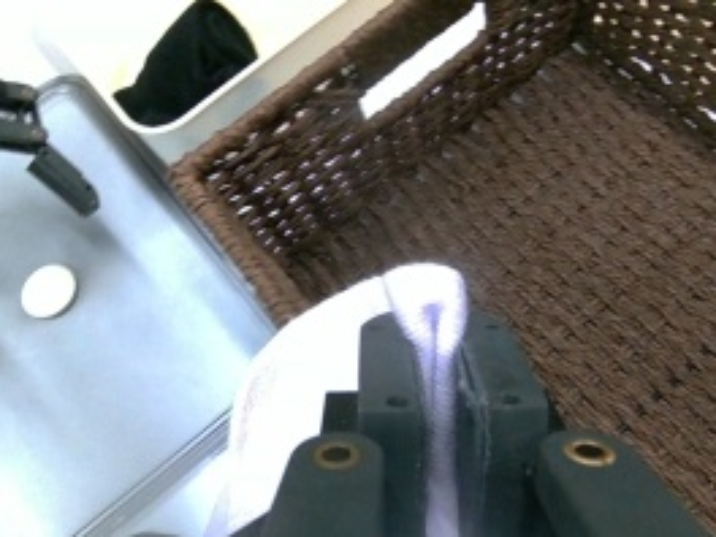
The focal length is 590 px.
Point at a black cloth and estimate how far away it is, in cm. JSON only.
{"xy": [204, 50], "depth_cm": 31.0}
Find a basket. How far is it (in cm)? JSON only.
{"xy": [665, 161], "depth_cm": 33.9}
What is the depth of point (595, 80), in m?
0.36
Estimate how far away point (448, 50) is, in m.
0.31
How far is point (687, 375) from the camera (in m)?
0.30
